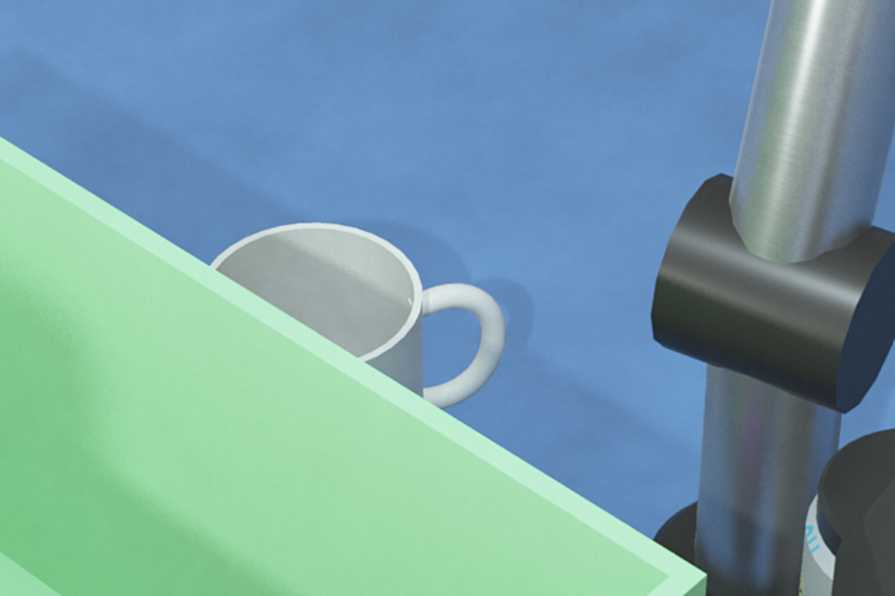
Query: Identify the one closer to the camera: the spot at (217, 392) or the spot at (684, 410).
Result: Looking at the spot at (217, 392) and the spot at (684, 410), the camera sits closer to the spot at (217, 392).
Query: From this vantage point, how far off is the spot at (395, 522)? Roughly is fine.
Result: From the look of it, the spot at (395, 522) is 108 centimetres from the camera.
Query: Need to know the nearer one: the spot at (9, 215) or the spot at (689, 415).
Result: In the depth comparison of the spot at (9, 215) and the spot at (689, 415), the closer one is the spot at (9, 215).
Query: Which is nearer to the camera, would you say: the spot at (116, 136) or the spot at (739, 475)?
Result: The nearer to the camera, of the spot at (116, 136) and the spot at (739, 475), is the spot at (739, 475).
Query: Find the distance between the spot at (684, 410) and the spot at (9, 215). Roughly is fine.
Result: As the crow flies, the spot at (684, 410) to the spot at (9, 215) is 33 centimetres.
